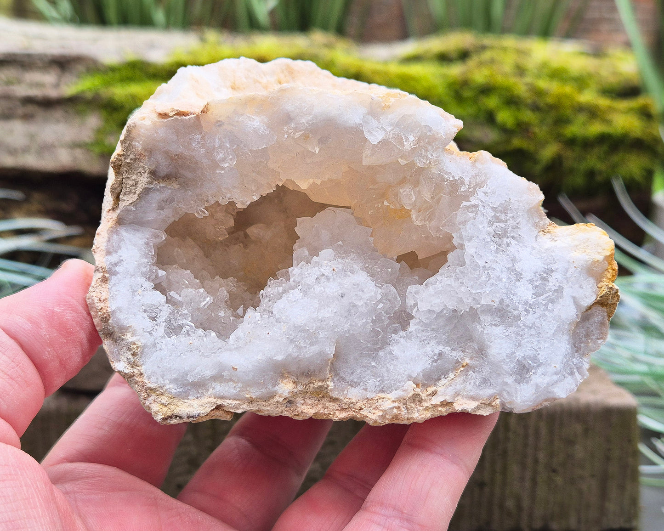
The hollow center of geode lies at roughly 0.195 m from the camera.
The distance from the geode half at column 332, row 257 to the spot at column 347, row 109 is 0.032 m.
Looking through the camera, the spot at column 448, row 288 is about 0.170 m away.
The geode half lies at roughly 0.174 m from the camera.
The distance from the camera to the spot at column 193, row 398 is 0.166 m.
The estimated depth of the spot at column 347, row 109 from the camera is 0.163 m.
